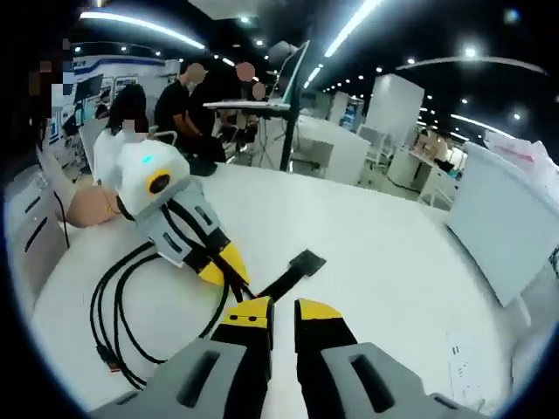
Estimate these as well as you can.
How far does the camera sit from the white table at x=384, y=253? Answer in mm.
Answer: 282
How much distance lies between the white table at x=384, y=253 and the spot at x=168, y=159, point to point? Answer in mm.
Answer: 328
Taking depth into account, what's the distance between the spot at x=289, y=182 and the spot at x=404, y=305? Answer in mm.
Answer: 359
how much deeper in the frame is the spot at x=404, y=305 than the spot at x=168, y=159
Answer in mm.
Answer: 68
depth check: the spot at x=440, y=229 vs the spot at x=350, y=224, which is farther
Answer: spot at x=440, y=229
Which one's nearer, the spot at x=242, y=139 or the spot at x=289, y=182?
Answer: spot at x=289, y=182
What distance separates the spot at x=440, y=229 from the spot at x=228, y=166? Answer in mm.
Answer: 635
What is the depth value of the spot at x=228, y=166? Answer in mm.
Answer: 476
